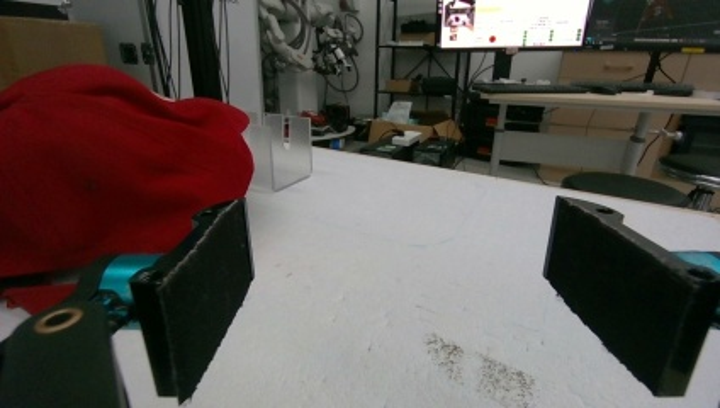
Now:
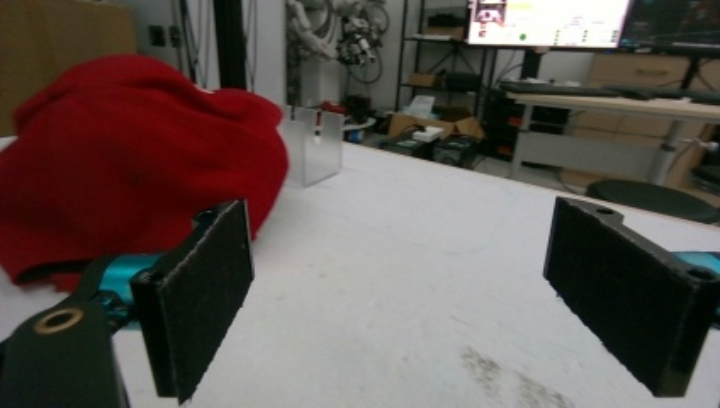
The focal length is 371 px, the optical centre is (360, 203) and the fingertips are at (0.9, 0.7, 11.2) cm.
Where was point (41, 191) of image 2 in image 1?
out of view
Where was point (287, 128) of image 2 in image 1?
[255, 133]
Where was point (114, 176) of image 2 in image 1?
[66, 184]
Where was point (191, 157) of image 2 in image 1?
[148, 162]
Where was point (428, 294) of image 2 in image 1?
[395, 286]
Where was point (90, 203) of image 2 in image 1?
[42, 212]
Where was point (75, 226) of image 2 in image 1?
[27, 237]
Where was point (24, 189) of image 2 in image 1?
out of view
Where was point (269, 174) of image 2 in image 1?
[232, 178]
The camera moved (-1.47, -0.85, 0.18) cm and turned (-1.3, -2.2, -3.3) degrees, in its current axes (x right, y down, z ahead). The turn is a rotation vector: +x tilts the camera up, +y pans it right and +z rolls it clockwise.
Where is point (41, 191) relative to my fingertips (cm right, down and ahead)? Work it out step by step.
Same point in image 1: out of view, so can't triangulate
Depth by eye ≈ 19.5 cm
Right of the camera ≈ -17.0 cm
Down from the camera ≈ -0.6 cm
Offset = (right, down, depth) - fingertips = (-17.0, -0.6, 19.5) - (0.9, 0.7, 11.2) = (-17.9, -1.3, 8.3) cm
Between the fingers? no
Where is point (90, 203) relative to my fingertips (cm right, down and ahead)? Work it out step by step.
Same point in image 1: (42, 212)
Lens distortion: small
Corrected for the turn = (42, 212) rotated by (1.3, 2.2, 3.3) degrees = (66, 186)
Shift in x = 66 - 90 = -24 px
Pixels from centre = 66 - 360 = -294 px
Depth = (focal length · move right - pixels from centre · move ahead) / shift = (371 · (-1.47) - (-294) · 0.18) / (-24) = (-545.37 - (-52.92)) / (-24) = -492.45 / (-24) = 20.5 cm
Right of the camera ≈ -15.1 cm
Down from the camera ≈ 0.0 cm
Offset = (right, down, depth) - fingertips = (-15.1, 0.0, 20.5) - (0.9, 0.7, 11.2) = (-16.0, -0.7, 9.3) cm
Between the fingers? no
